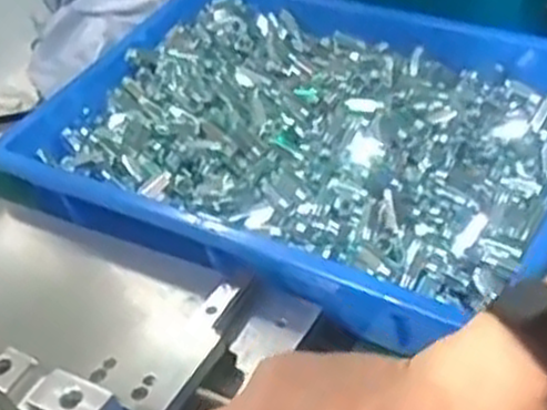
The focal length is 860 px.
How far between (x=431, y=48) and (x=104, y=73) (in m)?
0.233

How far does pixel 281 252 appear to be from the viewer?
1.531 feet

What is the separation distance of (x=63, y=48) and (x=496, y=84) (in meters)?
0.326

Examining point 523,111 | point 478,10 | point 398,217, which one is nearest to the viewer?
point 398,217

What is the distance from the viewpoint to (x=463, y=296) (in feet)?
1.555

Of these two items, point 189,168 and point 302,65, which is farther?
point 302,65

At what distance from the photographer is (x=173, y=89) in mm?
591

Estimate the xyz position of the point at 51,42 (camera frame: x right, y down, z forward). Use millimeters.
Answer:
(-167, -123, 665)

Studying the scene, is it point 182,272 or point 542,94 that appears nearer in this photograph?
point 182,272

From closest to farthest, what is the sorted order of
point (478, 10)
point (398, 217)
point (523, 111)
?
point (398, 217) < point (523, 111) < point (478, 10)

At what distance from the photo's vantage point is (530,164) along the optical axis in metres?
0.522

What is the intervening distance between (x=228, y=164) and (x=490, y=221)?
0.165 metres

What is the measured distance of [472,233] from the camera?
19.45 inches

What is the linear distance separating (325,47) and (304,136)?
0.115m

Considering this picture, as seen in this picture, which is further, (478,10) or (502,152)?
(478,10)

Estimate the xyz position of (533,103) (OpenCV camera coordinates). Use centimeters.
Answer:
(17.2, -6.7, 56.4)

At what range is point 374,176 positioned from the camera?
1.680 ft

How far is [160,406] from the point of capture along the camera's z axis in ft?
1.303

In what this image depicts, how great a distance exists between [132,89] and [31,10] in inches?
4.64

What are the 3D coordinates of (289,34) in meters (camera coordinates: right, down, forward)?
(0.012, -0.126, 0.641)

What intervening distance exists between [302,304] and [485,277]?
103 millimetres

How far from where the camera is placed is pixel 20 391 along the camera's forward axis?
376 mm

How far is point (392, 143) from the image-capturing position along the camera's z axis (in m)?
0.527
